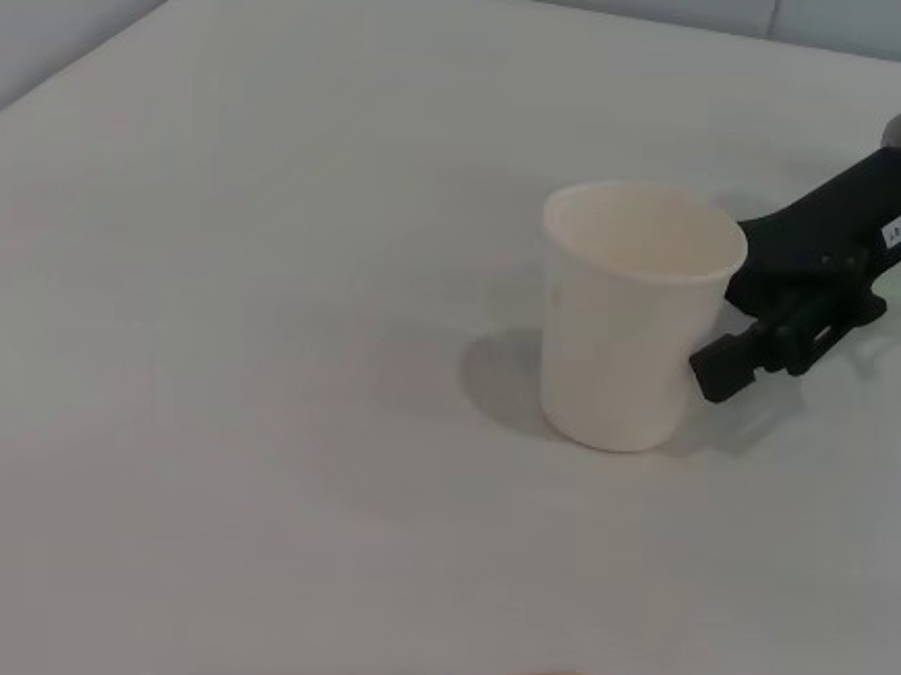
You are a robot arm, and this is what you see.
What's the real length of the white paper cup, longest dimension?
10.2 cm
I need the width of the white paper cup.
6.1 cm
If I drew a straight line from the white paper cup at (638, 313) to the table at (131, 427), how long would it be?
18.9 cm
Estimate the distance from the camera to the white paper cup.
43.7 cm
